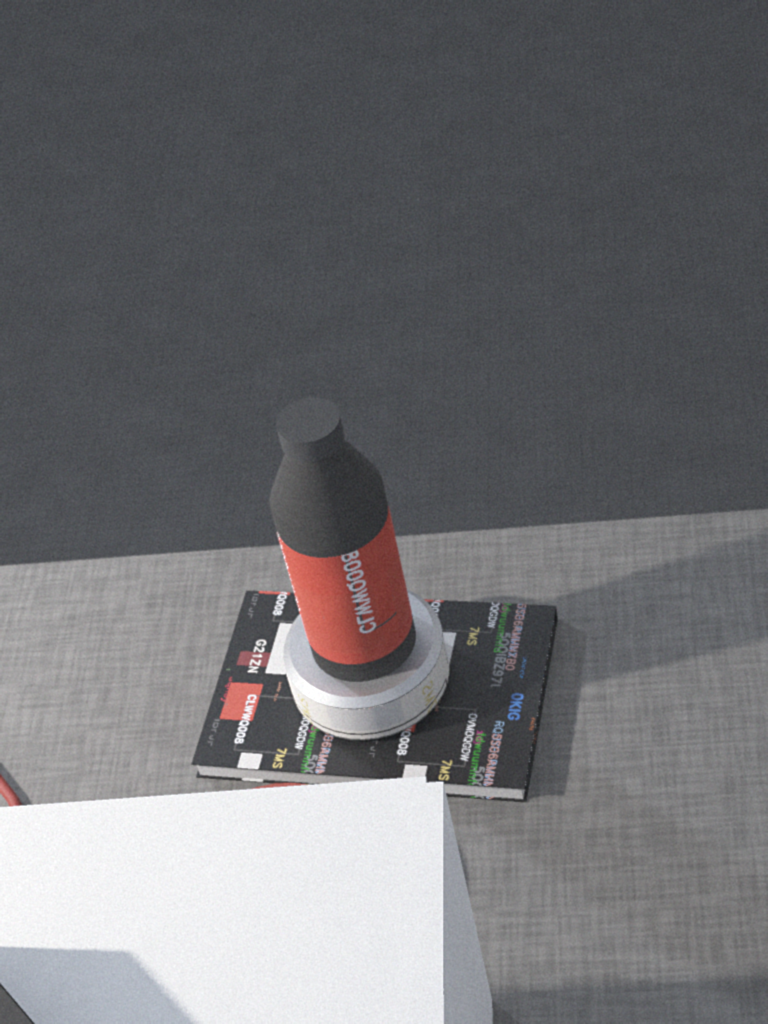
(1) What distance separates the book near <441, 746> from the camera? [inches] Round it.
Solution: Close to 39in.
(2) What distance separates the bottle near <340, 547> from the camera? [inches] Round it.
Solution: Close to 36in.
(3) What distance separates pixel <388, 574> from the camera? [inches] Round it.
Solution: Close to 37in.
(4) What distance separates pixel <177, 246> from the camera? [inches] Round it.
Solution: Close to 111in.
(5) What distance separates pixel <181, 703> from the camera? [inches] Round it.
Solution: Close to 41in.
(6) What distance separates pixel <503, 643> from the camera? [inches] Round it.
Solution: Close to 40in.
